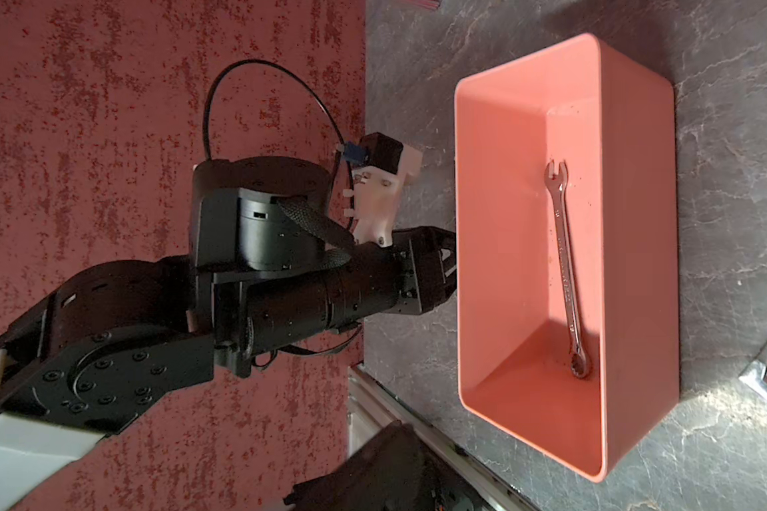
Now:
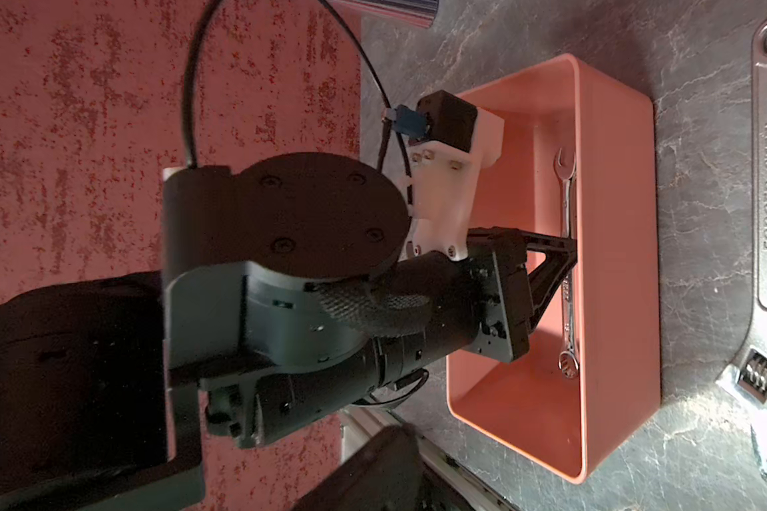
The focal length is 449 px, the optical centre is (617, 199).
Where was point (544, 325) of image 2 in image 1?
[555, 315]
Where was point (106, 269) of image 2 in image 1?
[110, 255]
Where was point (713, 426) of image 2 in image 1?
[735, 422]
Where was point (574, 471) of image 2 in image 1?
[592, 469]
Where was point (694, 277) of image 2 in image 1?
[715, 269]
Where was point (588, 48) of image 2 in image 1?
[605, 29]
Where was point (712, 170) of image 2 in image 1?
[737, 157]
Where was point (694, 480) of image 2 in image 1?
[714, 477]
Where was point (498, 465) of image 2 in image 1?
[508, 456]
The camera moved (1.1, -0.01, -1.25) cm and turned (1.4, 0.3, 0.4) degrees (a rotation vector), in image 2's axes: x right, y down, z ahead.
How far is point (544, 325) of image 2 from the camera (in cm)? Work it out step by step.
Same point in image 1: (555, 315)
Lens distortion: small, but non-square pixels can throw off triangulation
Estimated depth: about 40.3 cm
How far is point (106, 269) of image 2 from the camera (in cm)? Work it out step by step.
Same point in image 1: (110, 255)
Lens distortion: small
With the camera's turn undone = (110, 255) rotated by (-1.4, -0.3, -0.4) degrees = (103, 270)
Parallax in x = 103 - 106 = -3 px, too small to triangulate
Estimated depth: about 56.6 cm
